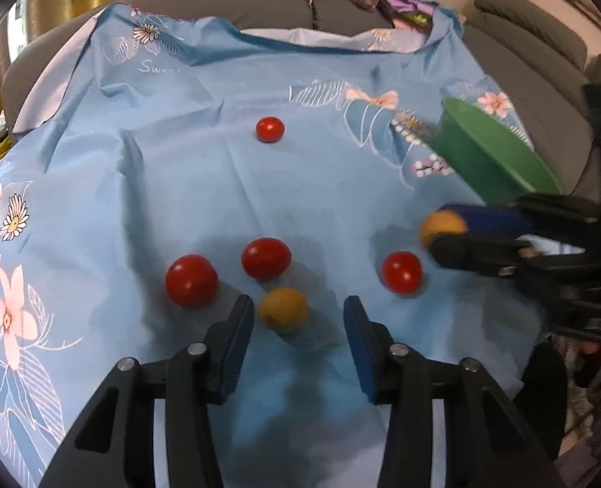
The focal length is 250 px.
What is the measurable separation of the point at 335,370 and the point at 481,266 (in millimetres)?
92

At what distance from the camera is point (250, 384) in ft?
0.383

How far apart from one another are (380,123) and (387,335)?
0.241 metres

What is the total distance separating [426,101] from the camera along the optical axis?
1.356 ft

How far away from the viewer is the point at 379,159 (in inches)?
9.72

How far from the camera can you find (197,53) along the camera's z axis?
13.34 inches

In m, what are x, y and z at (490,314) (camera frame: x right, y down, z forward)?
(0.148, 0.056, 0.148)

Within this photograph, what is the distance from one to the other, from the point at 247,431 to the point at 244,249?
0.104 metres

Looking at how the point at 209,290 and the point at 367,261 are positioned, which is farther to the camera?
the point at 367,261

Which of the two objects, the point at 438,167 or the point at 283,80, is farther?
the point at 283,80

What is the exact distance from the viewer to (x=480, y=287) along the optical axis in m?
0.154

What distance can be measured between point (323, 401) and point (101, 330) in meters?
0.135

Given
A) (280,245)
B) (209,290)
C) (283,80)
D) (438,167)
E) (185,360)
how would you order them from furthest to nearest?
1. (283,80)
2. (438,167)
3. (280,245)
4. (209,290)
5. (185,360)

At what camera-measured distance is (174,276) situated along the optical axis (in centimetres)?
12.3

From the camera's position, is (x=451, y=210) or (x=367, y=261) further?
(x=367, y=261)

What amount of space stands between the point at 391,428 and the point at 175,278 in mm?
121

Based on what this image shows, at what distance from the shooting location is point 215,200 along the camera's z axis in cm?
18.5

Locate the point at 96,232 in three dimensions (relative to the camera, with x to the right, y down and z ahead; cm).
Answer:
(-14.9, -0.7, 13.6)

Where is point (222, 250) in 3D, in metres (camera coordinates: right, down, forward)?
(-0.053, 0.004, 0.163)

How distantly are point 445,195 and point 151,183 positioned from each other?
0.881ft

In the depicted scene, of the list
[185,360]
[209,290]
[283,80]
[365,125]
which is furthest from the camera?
[283,80]

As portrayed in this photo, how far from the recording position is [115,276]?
0.116 metres

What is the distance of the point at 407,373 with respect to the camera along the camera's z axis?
62mm
